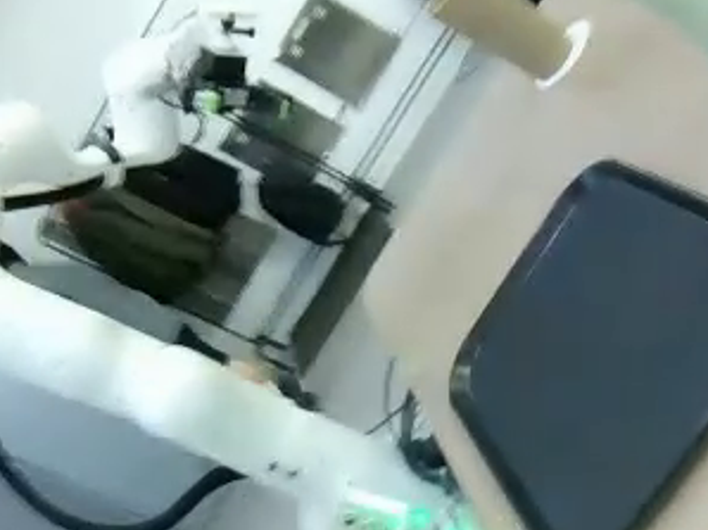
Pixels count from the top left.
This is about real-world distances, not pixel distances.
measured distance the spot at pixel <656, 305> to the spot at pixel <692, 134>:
16 centimeters
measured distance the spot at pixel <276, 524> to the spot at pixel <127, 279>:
149 centimeters
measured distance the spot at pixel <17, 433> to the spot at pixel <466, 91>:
289 centimeters
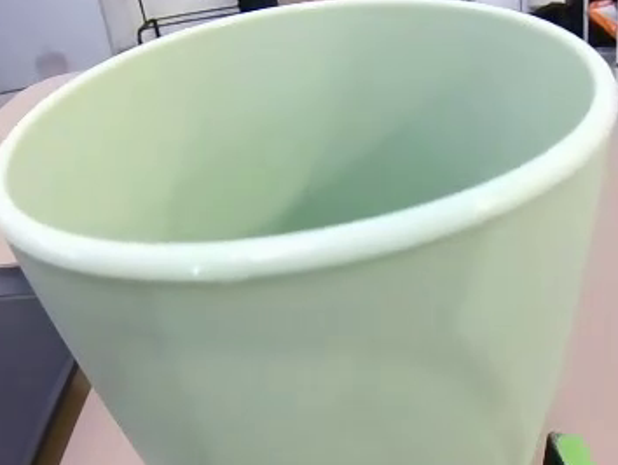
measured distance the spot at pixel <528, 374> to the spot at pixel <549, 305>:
1 centimeter
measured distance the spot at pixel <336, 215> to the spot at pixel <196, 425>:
7 centimeters
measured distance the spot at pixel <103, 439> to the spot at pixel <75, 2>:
386 centimeters
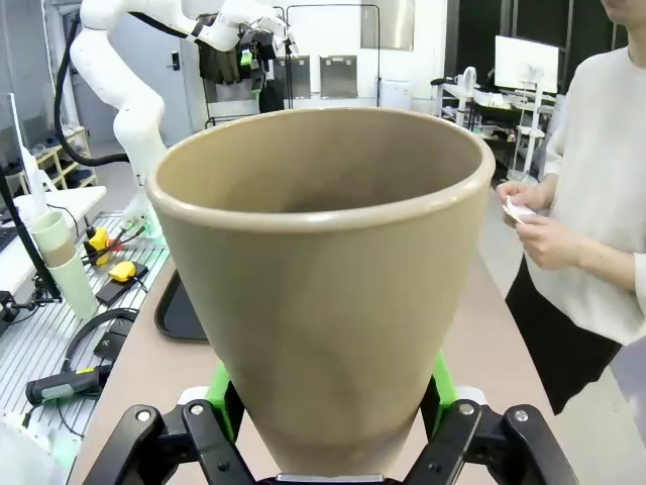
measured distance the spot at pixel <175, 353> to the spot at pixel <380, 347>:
48 centimeters
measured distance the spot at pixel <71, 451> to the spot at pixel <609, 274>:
94 centimeters
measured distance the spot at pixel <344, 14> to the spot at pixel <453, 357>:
414 centimeters
